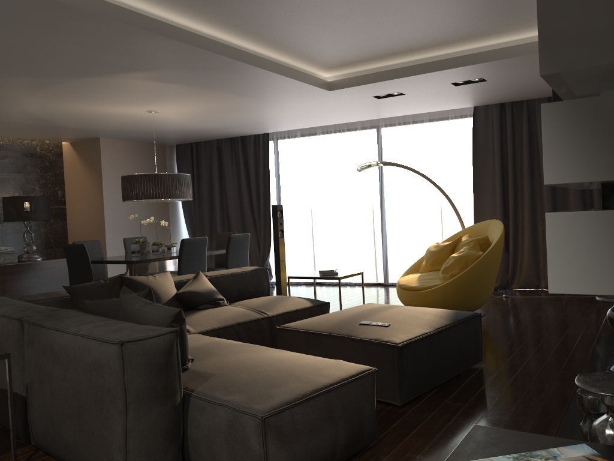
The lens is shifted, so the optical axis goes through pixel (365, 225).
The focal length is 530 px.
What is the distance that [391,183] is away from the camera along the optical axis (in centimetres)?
814

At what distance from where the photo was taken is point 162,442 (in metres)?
2.18

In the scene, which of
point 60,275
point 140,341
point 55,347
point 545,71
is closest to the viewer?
point 545,71

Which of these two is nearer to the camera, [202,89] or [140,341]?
[140,341]

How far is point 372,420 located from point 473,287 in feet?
9.12

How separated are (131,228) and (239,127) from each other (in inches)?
101

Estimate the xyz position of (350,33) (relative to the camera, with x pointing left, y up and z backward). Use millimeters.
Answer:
(124, 1648, -4549)

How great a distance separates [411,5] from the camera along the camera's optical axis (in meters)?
3.98

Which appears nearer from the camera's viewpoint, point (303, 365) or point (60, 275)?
point (303, 365)

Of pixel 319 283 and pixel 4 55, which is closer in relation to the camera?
pixel 4 55

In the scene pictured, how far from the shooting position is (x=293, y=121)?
755 centimetres

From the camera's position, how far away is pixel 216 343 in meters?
3.08

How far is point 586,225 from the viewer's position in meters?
0.85

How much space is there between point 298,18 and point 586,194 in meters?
4.46

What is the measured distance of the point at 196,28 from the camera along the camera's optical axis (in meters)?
4.25

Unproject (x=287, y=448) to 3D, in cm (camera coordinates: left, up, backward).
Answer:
(31, -87, -207)

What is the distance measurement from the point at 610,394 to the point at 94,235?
27.5ft

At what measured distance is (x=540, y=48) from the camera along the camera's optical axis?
0.87 m

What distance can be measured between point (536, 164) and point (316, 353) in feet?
15.5

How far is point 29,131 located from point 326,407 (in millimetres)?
7076

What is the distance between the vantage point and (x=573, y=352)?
159 inches

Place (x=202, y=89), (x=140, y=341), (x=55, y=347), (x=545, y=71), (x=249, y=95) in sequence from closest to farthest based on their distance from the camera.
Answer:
1. (x=545, y=71)
2. (x=140, y=341)
3. (x=55, y=347)
4. (x=202, y=89)
5. (x=249, y=95)

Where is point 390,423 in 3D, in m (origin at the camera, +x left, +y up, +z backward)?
(-0.13, -1.07, -2.84)
